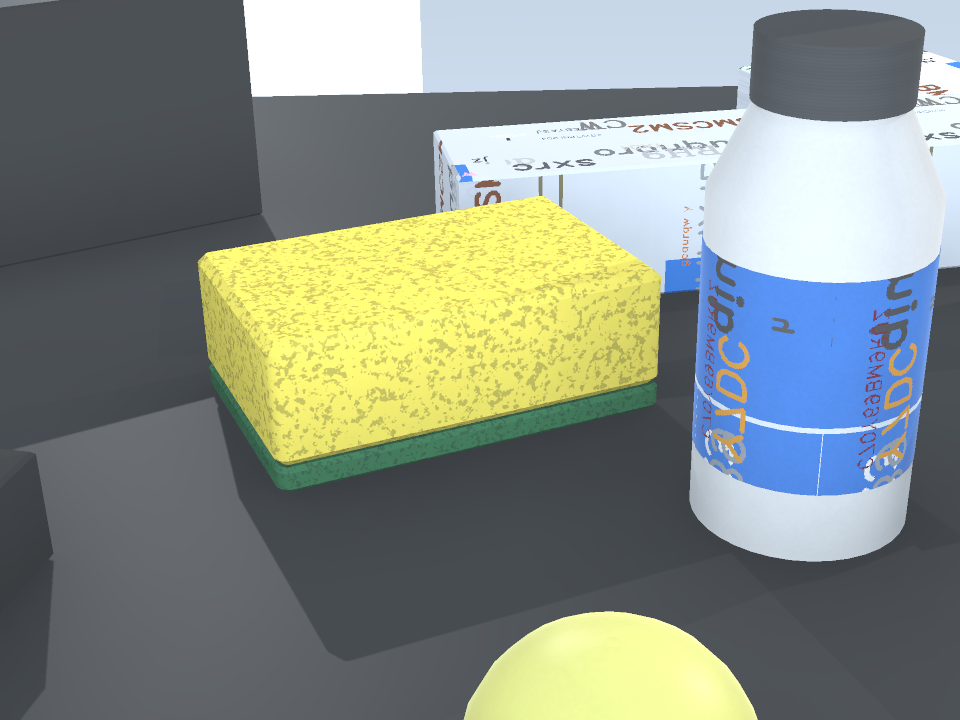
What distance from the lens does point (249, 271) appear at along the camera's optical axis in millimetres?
330

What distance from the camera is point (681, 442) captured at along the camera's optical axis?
1.066 feet

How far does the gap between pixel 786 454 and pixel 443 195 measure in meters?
0.17

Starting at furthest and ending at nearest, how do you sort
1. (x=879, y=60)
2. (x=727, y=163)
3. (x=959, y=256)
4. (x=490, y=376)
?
(x=959, y=256) > (x=490, y=376) > (x=727, y=163) > (x=879, y=60)

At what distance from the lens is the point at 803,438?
0.884 feet

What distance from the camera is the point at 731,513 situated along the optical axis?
285mm

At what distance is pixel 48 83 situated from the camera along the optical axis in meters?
0.41

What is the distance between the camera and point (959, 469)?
1.022ft

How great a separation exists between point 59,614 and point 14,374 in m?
0.11

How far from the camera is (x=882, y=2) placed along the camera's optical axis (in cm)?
424.7

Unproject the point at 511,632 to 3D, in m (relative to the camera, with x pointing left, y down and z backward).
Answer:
(-0.006, 0.050, -0.262)

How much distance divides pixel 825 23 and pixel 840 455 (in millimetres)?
80

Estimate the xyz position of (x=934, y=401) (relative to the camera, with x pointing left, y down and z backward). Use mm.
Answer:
(-108, 10, -340)

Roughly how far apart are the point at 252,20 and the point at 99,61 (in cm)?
118.1

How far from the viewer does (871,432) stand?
0.27 metres

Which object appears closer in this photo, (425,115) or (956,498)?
(956,498)

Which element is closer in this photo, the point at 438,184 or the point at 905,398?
the point at 905,398
